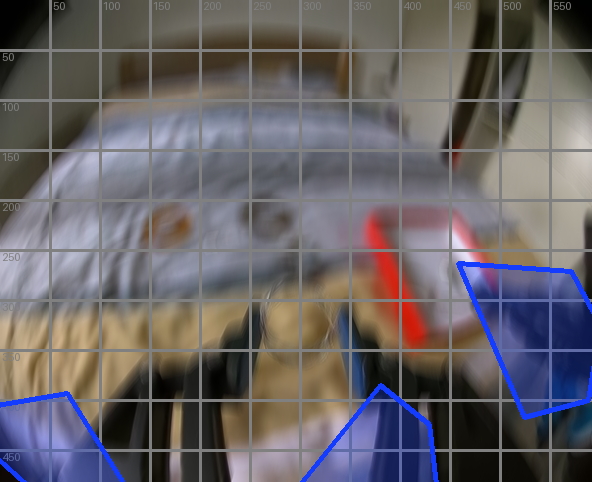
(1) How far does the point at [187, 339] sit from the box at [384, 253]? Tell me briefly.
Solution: That's roughly 26.8 cm.
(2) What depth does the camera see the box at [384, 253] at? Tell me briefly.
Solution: Approximately 29.7 cm.
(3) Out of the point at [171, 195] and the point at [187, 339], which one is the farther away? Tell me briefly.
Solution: Probably the point at [171, 195].
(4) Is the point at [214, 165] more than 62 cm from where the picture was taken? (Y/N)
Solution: N
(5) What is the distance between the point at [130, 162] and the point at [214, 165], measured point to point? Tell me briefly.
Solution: Roughly 27.3 cm.
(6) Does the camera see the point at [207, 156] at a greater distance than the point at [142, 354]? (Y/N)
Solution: Y
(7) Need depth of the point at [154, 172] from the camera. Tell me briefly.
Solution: About 42.1 cm from the camera.
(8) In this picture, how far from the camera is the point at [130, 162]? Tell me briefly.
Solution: Looks like 45.5 cm.
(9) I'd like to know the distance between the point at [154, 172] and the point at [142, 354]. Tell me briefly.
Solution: The distance is about 41.3 cm.
